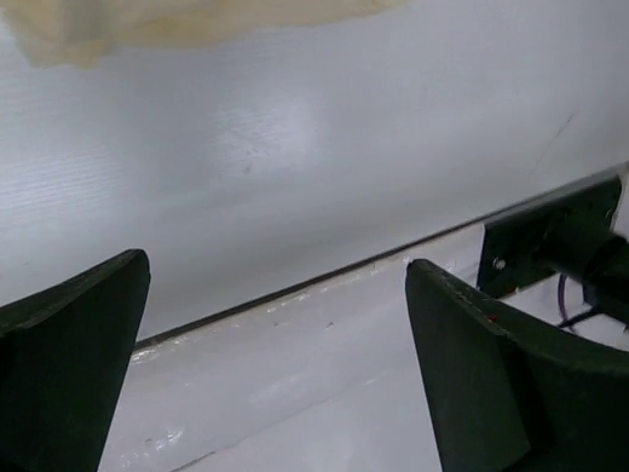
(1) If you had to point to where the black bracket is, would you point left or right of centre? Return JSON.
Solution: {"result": "right"}
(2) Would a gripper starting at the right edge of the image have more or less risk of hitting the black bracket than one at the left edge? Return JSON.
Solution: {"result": "more"}
